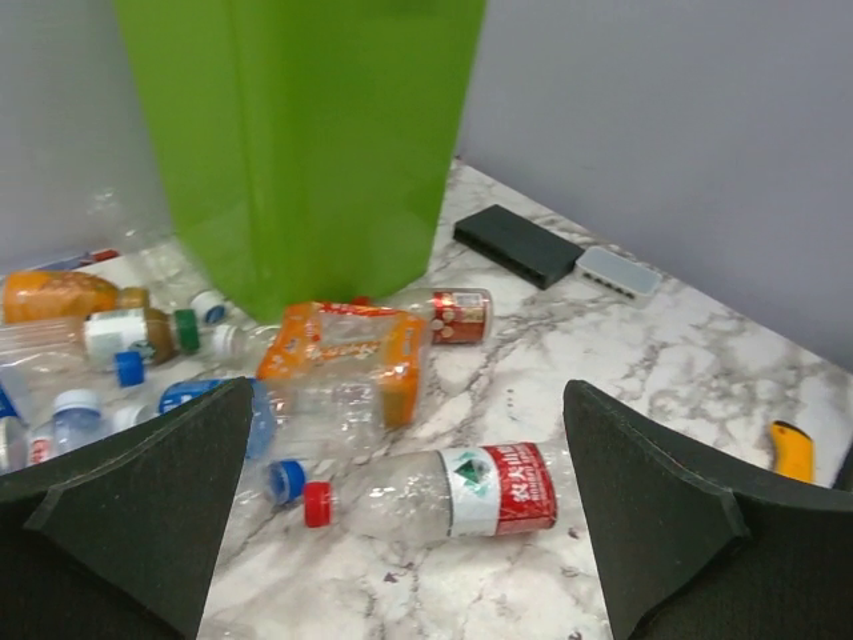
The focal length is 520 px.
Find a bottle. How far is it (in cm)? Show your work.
Position in the image: (428, 496)
Opposite edges: (433, 450), (442, 538)
Size in pixels = √((442 - 433)² + (538 - 450)²) = 88 px
True size ≈ 6.3 cm
Distance from the camera = focal length × true size / size in pixels = 520 × 6.3 / 88 = 37.2 cm
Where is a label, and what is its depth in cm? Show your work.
Position in the image: (501, 487)
Opposite edges: (495, 446), (502, 534)
Size in pixels = √((502 - 495)² + (534 - 446)²) = 88 px
True size ≈ 6.4 cm
Distance from the camera = focal length × true size / size in pixels = 520 × 6.4 / 88 = 37.8 cm
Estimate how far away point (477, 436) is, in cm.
48.4
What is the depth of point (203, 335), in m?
0.53
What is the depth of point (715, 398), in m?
0.57
